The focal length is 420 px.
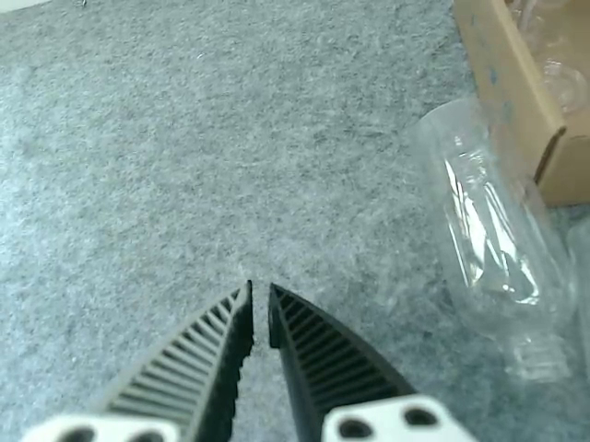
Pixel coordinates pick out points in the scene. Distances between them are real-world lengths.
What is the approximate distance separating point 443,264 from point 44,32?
0.41 meters

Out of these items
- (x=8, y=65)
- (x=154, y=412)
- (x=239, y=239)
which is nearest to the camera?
(x=154, y=412)

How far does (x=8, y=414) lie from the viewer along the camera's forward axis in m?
0.20

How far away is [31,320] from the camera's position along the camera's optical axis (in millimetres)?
224

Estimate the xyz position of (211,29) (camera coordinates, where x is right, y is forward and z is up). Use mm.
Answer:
(-65, 326, 150)

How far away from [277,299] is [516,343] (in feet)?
0.32

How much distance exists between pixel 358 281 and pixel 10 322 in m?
0.19

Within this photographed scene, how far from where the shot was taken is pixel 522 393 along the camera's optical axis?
154 mm

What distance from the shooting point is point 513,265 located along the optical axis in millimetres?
147

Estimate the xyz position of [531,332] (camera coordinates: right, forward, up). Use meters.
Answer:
(0.087, 0.153, -0.040)

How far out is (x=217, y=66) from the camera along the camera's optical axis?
300 millimetres

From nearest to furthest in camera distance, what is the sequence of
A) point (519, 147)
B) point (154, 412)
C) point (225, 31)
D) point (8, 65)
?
point (154, 412), point (519, 147), point (225, 31), point (8, 65)

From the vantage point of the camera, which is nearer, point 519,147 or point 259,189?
point 519,147

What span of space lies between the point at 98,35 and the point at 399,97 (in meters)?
0.28

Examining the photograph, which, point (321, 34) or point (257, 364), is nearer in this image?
point (257, 364)

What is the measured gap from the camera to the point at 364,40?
278 millimetres

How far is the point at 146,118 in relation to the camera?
0.950 feet

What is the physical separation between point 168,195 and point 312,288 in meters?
0.11

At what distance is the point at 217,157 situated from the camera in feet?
0.83

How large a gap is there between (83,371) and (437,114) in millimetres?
204

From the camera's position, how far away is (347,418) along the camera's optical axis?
0.07 m

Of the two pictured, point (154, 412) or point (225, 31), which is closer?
point (154, 412)

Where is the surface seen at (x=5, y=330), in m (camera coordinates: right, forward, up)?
(-0.157, 0.225, -0.058)
